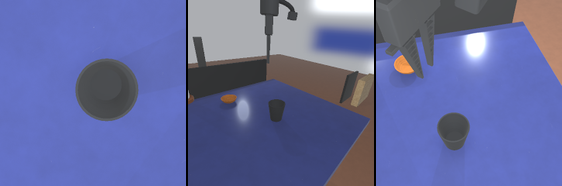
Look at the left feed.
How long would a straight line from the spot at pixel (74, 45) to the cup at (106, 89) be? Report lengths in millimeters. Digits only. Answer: 79
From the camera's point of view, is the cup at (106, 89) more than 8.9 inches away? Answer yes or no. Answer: Yes.
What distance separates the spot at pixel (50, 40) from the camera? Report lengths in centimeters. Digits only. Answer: 39.3
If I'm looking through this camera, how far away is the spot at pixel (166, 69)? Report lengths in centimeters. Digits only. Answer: 39.2
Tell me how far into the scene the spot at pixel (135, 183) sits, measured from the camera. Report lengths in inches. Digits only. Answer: 16.3
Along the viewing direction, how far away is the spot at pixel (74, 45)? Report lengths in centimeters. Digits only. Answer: 39.2
